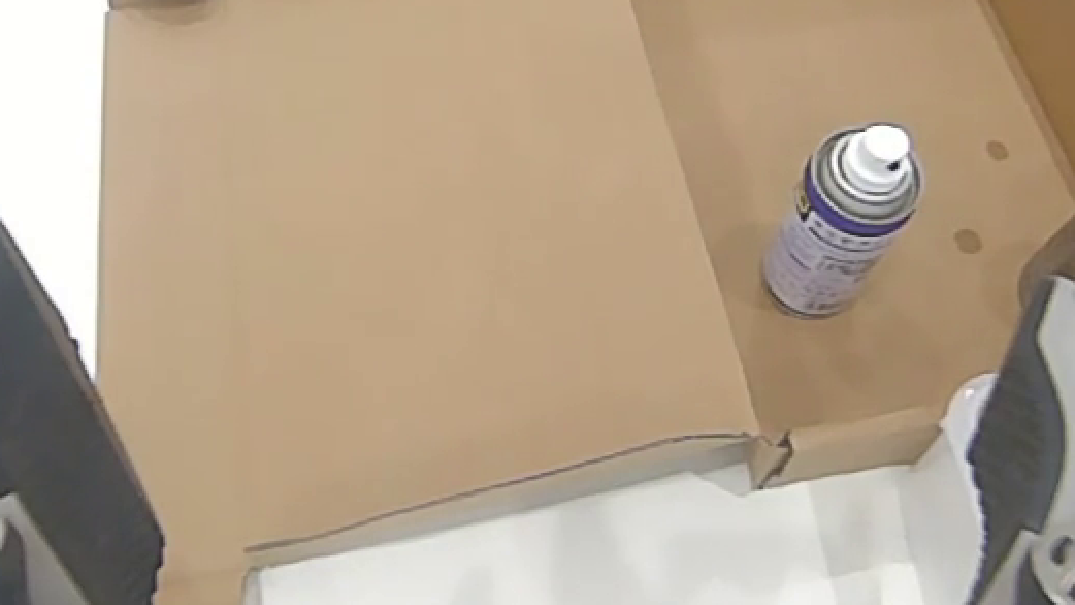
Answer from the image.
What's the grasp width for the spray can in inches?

1.5in.

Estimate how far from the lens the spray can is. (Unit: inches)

15.0in.

